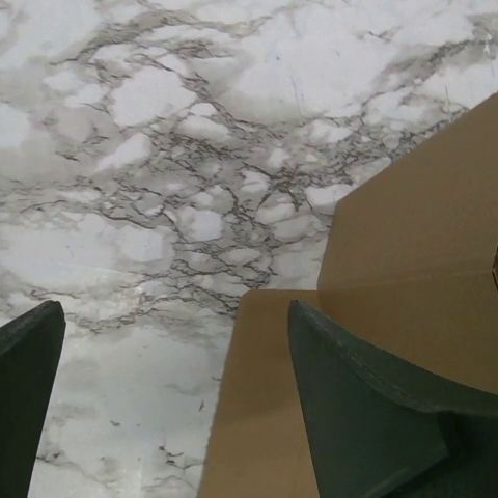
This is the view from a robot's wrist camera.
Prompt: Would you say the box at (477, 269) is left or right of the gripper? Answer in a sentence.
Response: To center on the box at (477, 269), the arm must translate right.

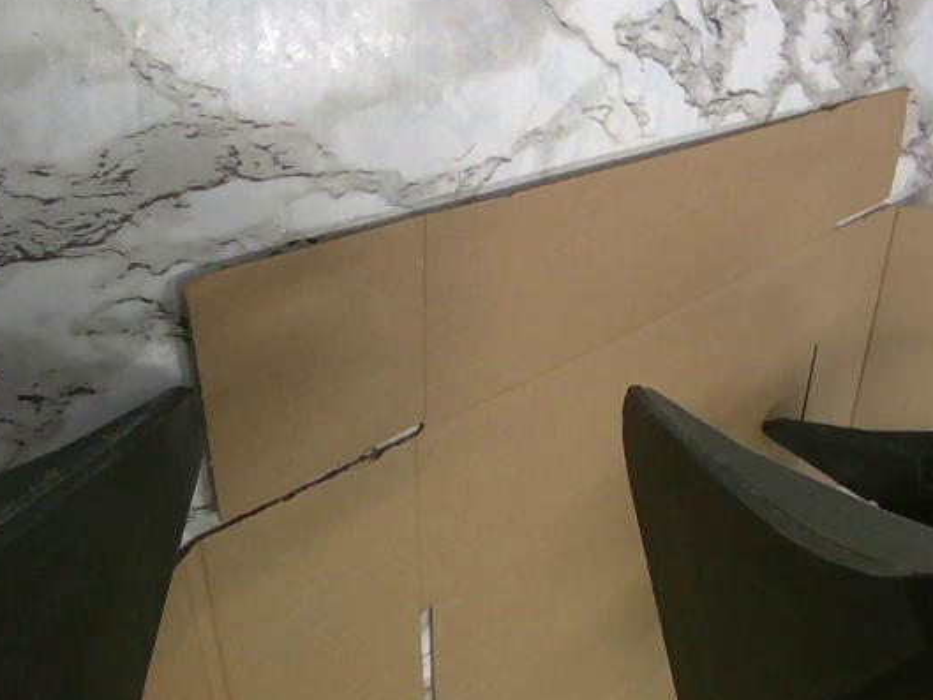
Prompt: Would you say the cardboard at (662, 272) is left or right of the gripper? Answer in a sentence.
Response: To center on the cardboard at (662, 272), the arm must translate right.

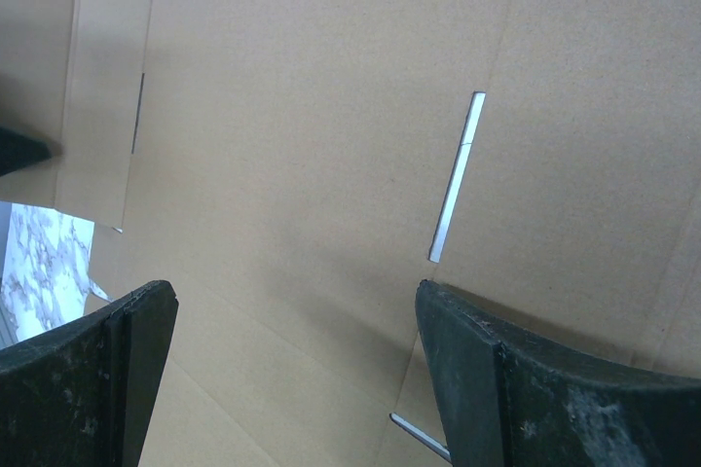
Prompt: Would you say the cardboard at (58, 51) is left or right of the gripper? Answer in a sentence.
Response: To center on the cardboard at (58, 51), the arm must translate left.

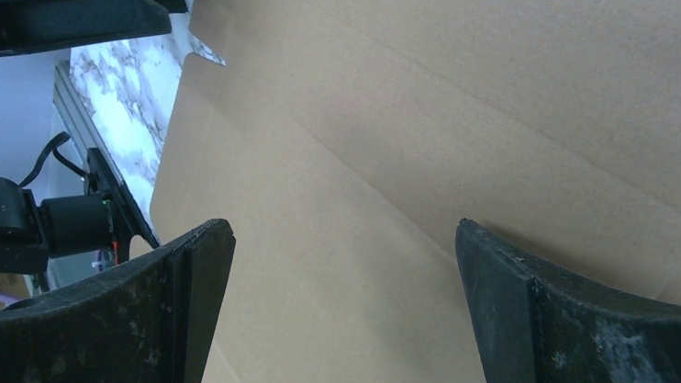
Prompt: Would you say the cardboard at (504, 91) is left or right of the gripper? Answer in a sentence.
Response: To center on the cardboard at (504, 91), the arm must translate right.

